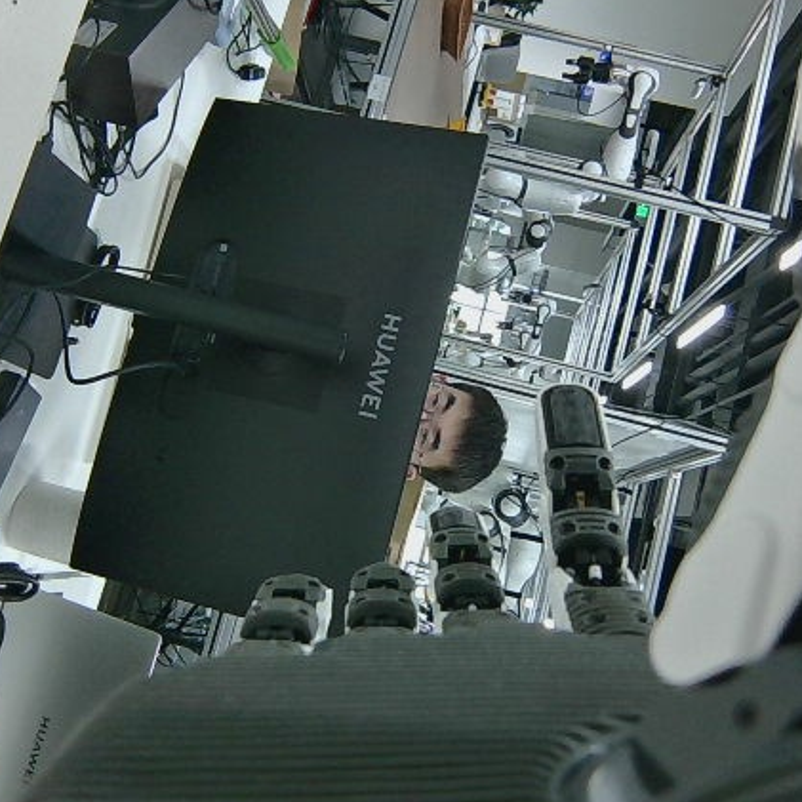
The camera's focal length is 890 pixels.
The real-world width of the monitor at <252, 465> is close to 0.30 m.
